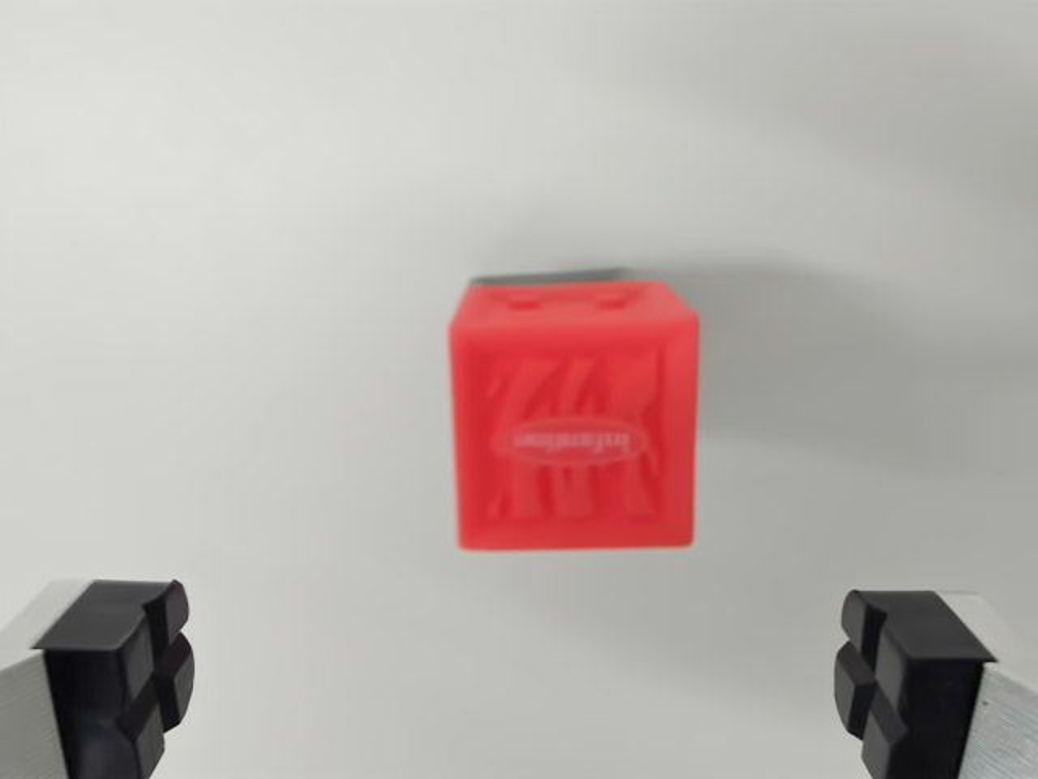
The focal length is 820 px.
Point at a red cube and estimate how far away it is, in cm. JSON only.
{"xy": [578, 372], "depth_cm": 18.0}
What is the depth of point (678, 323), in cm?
17.7
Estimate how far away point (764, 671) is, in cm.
31.8
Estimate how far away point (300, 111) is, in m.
0.266
